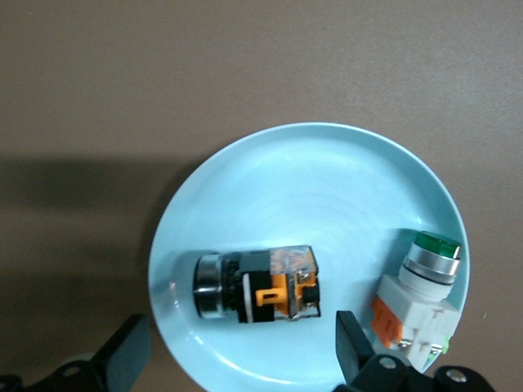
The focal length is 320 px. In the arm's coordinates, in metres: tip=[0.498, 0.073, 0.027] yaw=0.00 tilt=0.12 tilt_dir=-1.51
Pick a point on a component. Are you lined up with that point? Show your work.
Component: at (270, 285)
Spot straight below the gripper: (244, 317)
Gap right in the picture ≈ 0.014 m
Gap up in the picture ≈ 0.017 m
Picture right, in the arm's axes = (cos(yaw), sin(yaw)) = (cos(0.00), sin(0.00)) = (1.000, 0.000)
Picture up, in the arm's axes = (-sin(yaw), cos(yaw)) = (0.000, 1.000)
Move = gap right × picture right + gap up × picture up = 0.014 × (1.000, 0.000) + 0.017 × (0.000, 1.000) = (0.014, 0.017) m
Target = tip + move = (0.498, 0.073) + (0.014, 0.017) = (0.512, 0.090) m
Distance to move = √(0.014² + 0.017²) = 0.022 m
Lined up (within 0.02 m)? 0.022 ≥ 0.02, so no
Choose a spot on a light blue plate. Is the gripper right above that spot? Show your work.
Light blue plate: at (335, 188)
Spot straight below the gripper: (244, 317)
Gap right in the picture ≈ 0.054 m
Gap up in the picture ≈ 0.061 m
Picture right, in the arm's axes = (cos(yaw), sin(yaw)) = (cos(0.00), sin(0.00)) = (1.000, 0.000)
Picture up, in the arm's axes = (-sin(yaw), cos(yaw)) = (0.000, 1.000)
Move = gap right × picture right + gap up × picture up = 0.054 × (1.000, 0.000) + 0.061 × (0.000, 1.000) = (0.054, 0.061) m
Target = tip + move = (0.498, 0.073) + (0.054, 0.061) = (0.552, 0.134) m
Distance to move = √(0.054² + 0.061²) = 0.081 m
Lined up (within 0.02 m)? 0.081 ≥ 0.02, so no
